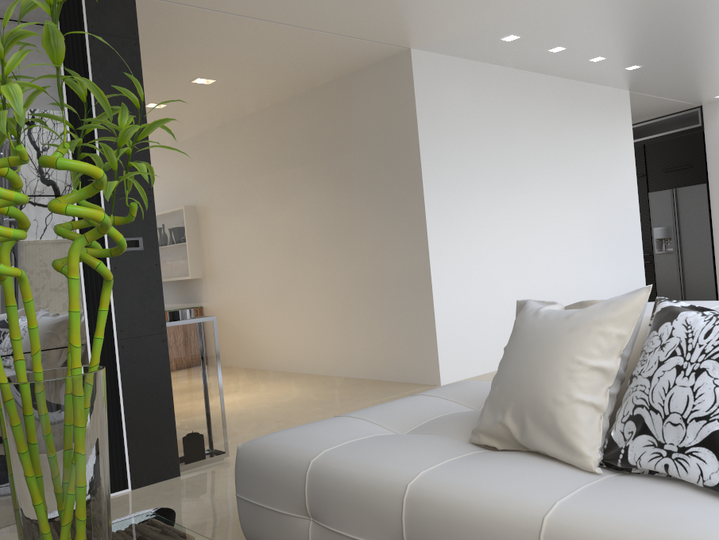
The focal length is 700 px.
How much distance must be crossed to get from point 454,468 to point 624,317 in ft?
2.16

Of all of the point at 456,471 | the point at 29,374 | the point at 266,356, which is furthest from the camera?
the point at 266,356

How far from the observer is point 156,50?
548cm

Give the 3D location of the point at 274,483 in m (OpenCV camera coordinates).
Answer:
(-0.30, 0.75, 2.48)

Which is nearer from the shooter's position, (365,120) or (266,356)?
(365,120)

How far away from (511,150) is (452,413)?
4.61m

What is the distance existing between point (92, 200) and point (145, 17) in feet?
5.56

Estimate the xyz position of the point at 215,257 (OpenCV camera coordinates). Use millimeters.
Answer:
(-1777, -157, 8694)

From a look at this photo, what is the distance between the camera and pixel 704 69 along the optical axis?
7836 mm

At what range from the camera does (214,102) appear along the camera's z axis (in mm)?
7295

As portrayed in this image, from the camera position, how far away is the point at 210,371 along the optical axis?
4.19 m

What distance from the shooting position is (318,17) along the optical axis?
5103 mm

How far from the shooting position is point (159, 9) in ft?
15.3

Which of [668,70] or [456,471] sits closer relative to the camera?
[456,471]

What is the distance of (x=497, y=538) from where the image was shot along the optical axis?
1760mm

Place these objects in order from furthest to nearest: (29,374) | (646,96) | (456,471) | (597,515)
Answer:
(646,96), (456,471), (597,515), (29,374)

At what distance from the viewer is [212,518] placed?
10.6ft

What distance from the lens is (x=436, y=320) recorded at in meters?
6.07

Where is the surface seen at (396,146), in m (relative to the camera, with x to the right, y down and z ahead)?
(0.33, -1.09, 6.25)

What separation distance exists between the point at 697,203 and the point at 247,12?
7.81 meters

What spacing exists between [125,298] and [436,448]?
7.23 feet

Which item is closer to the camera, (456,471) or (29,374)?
(29,374)

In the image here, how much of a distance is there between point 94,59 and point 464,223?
360 cm
